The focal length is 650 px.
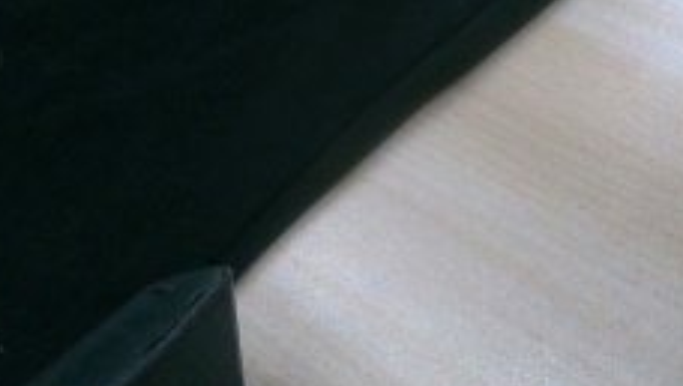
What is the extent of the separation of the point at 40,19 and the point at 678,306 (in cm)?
15.5

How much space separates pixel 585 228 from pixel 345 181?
0.048m

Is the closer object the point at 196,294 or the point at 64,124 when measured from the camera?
the point at 196,294

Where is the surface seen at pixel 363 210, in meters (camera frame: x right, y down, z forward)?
(0.005, 0.004, 0.129)

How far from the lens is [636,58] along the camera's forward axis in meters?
0.138

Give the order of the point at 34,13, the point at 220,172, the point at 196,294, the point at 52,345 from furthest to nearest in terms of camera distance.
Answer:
the point at 34,13
the point at 220,172
the point at 52,345
the point at 196,294

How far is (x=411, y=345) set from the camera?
11.3 cm

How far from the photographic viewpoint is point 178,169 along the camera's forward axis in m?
0.141

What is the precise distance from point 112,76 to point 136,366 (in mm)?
101

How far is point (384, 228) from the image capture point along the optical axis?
12.6 cm

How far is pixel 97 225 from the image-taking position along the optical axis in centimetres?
12.3

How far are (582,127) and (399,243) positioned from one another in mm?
46

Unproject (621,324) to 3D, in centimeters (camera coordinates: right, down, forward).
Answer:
(5.0, 2.3, 10.8)

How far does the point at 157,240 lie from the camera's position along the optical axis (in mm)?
116

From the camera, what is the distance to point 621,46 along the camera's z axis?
14.1cm

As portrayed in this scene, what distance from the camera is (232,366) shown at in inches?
3.55

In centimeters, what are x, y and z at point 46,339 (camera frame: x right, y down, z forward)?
(-4.5, 2.3, 10.6)

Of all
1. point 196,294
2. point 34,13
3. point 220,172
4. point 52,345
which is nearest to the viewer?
point 196,294

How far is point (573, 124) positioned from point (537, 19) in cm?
3.0

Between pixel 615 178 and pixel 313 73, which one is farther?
pixel 313 73

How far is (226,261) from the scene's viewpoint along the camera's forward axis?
0.121 meters

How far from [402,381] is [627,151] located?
6.5cm

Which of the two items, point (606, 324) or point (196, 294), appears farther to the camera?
point (606, 324)
